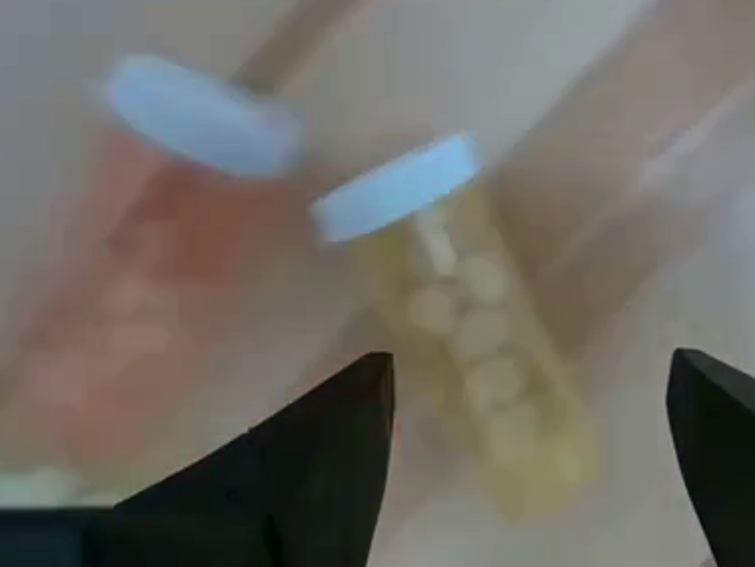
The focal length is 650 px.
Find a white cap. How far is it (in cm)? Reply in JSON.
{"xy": [228, 128], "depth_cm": 11.2}
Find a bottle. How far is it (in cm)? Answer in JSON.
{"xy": [410, 214], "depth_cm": 11.1}
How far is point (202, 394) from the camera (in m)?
0.12
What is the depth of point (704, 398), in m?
0.09
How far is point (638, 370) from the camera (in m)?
0.12
